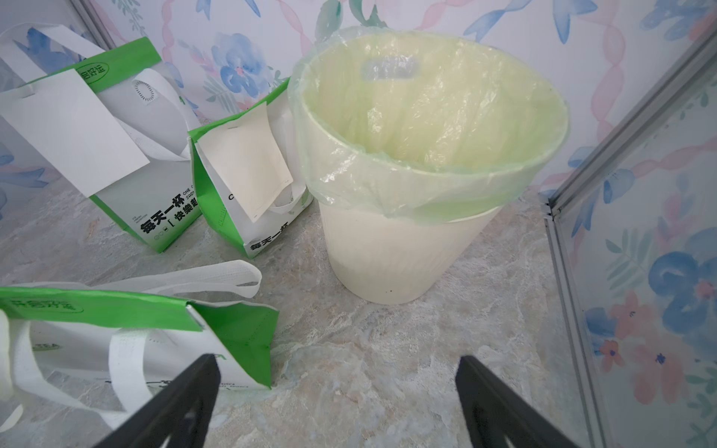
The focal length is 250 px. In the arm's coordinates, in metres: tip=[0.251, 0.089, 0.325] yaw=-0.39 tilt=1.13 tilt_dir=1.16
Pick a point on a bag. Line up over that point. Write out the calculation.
Bag: pixel (113, 142)
Spot straight below the gripper: (336, 415)
Error right in the picture: about -0.322 m
Error up in the picture: about 0.283 m
Picture right, in the arm's axes = (cos(yaw), sin(yaw)) = (cos(-0.39), sin(-0.39)) = (0.925, -0.380)
Picture up, in the arm's axes = (-sin(yaw), cos(yaw)) = (0.380, 0.925)
Move = error right * picture right + error up * picture up = -0.322 * (0.925, -0.380) + 0.283 * (0.380, 0.925) = (-0.190, 0.384) m
Target = tip + move = (0.251, 0.089) + (-0.190, 0.384) = (0.061, 0.473) m
Length of the move = sqrt((-0.190)^2 + 0.384^2) = 0.428 m
Lined up before moving (within 0.02 m)? 0.428 >= 0.02, so no
